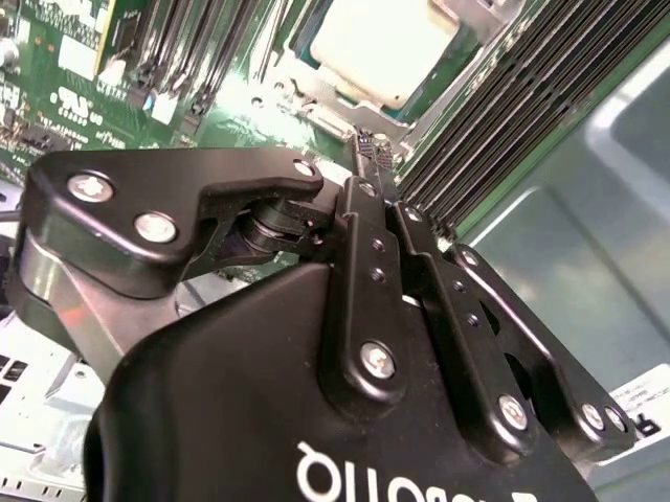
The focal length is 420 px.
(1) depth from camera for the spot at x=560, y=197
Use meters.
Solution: approximately 0.169 m
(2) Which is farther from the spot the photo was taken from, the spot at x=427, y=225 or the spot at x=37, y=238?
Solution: the spot at x=427, y=225
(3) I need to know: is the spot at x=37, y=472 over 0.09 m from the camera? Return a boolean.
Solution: true
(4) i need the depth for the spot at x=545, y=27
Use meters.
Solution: approximately 0.150 m
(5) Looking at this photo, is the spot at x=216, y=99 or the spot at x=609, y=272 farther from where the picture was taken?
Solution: the spot at x=216, y=99
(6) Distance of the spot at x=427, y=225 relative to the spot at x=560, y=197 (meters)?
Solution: approximately 0.074 m
